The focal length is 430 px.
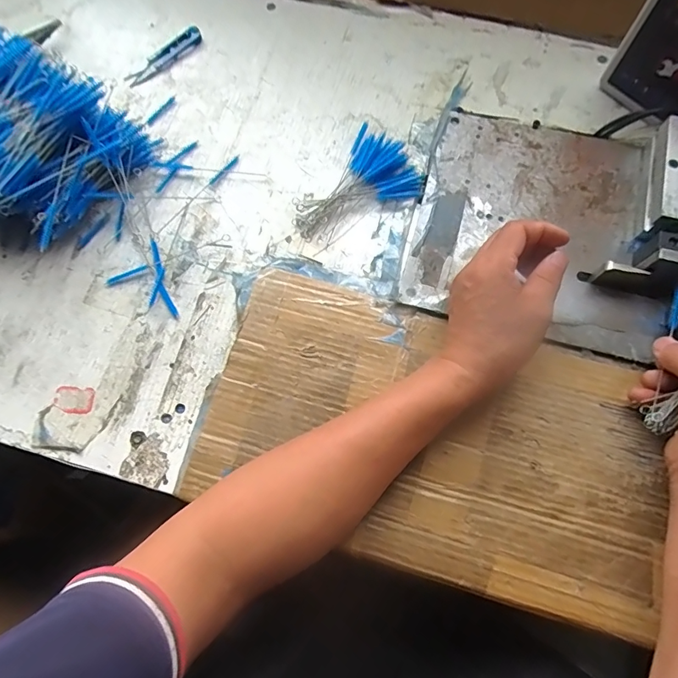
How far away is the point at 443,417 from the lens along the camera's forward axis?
12.87 inches

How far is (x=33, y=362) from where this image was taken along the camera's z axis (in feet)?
1.325

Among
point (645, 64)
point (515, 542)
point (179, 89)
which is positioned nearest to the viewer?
point (515, 542)

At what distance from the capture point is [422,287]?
1.316ft

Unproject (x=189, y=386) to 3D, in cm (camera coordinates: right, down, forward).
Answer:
(-13.6, 4.3, 39.3)

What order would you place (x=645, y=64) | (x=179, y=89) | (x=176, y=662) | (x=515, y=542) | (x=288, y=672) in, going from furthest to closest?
1. (x=179, y=89)
2. (x=645, y=64)
3. (x=288, y=672)
4. (x=515, y=542)
5. (x=176, y=662)

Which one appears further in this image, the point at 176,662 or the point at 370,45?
the point at 370,45

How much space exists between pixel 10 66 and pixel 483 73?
0.474 metres

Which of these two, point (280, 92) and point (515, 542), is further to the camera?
point (280, 92)

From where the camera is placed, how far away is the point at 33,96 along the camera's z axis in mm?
392

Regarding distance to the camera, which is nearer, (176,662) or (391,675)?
(176,662)

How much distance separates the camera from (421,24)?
0.515 metres

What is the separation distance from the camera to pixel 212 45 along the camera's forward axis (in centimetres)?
52.1

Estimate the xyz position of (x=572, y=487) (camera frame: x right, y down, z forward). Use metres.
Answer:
(0.189, 0.120, 0.351)

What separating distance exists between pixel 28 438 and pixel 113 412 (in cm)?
7.8

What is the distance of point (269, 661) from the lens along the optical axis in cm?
38.5

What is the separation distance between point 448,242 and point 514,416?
0.171 meters

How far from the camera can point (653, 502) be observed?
347mm

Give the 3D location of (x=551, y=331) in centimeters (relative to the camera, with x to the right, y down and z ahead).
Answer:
(18.6, -0.7, 38.0)

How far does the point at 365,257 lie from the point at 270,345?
0.417 feet

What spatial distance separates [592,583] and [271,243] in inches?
15.71

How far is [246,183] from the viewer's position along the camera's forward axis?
0.456 metres

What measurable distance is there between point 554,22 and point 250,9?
36.4 cm
